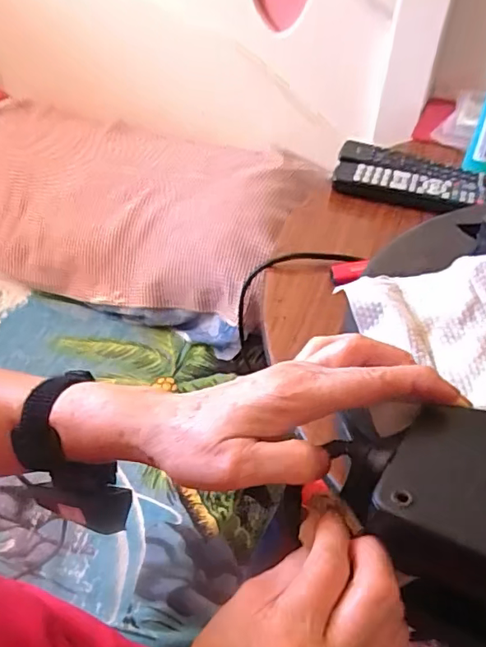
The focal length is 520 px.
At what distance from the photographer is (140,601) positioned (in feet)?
1.82

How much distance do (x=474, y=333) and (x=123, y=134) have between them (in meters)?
0.86

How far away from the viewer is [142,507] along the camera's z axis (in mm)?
661

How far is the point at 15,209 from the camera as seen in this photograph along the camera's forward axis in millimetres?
994

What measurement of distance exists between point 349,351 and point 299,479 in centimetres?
8.6

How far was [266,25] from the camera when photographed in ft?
3.17

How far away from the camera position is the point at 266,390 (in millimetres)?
270

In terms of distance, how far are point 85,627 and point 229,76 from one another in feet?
2.92

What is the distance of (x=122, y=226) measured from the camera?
92.9cm

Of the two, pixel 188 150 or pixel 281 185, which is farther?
pixel 188 150

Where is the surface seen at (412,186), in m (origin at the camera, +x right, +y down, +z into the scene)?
(0.202, -0.135, 0.690)

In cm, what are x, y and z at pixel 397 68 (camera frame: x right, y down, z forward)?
(22.3, -32.1, 88.7)

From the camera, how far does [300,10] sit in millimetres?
938

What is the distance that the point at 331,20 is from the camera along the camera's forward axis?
0.91 metres

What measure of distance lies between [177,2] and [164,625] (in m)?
0.94

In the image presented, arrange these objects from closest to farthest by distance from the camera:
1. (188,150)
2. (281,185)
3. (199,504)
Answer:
1. (199,504)
2. (281,185)
3. (188,150)

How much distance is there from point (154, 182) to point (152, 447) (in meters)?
0.71

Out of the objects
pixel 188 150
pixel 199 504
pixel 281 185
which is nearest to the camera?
pixel 199 504

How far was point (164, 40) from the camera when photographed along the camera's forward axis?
103.4 centimetres

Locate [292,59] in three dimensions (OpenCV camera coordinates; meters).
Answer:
(0.079, -0.362, 0.973)

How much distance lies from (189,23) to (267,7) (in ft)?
0.44

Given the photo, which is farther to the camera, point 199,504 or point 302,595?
point 199,504
